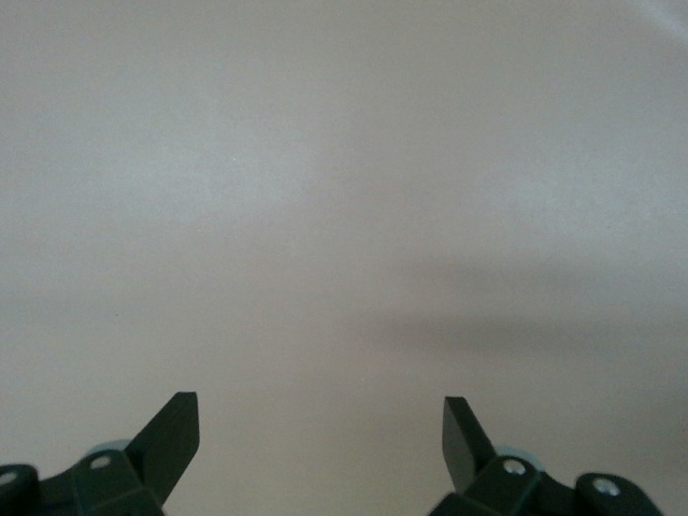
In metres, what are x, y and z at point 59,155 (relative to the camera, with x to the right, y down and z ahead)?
(-0.383, -0.143, 0.550)

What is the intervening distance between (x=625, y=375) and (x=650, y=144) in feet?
1.040

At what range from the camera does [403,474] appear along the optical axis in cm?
59.5

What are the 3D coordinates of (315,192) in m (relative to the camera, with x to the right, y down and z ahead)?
(-0.042, -0.093, 0.555)

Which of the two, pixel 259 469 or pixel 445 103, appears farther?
pixel 259 469

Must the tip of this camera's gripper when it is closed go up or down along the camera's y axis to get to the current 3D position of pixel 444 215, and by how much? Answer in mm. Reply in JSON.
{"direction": "up", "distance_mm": 125}

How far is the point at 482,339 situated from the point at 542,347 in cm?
8.5

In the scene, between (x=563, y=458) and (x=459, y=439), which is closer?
(x=459, y=439)

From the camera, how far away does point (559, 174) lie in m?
0.552

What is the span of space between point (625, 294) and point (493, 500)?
0.590m

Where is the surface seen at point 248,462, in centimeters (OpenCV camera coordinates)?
(-14.1, 28.7, 59.5)

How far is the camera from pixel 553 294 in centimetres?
56.8

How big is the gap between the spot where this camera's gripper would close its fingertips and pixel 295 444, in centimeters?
47.5

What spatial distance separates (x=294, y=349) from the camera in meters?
0.577

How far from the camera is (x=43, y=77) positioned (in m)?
0.540

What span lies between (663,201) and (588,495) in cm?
60.6

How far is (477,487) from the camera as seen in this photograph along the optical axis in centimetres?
9.8

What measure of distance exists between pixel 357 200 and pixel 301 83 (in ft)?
0.552

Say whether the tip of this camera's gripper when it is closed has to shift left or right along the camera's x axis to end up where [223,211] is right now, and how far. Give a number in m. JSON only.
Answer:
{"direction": "left", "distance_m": 0.156}

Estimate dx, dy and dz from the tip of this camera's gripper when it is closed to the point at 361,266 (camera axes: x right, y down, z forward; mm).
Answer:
(30, -58, 400)

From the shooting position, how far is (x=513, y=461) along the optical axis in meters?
0.106

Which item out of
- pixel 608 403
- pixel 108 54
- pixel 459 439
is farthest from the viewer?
pixel 608 403

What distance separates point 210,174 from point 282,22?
21.7 cm

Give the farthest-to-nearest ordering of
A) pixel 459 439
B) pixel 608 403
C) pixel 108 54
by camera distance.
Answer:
pixel 608 403 → pixel 108 54 → pixel 459 439

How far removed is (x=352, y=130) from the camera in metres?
0.547

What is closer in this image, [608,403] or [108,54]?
[108,54]

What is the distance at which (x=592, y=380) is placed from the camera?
0.580 metres
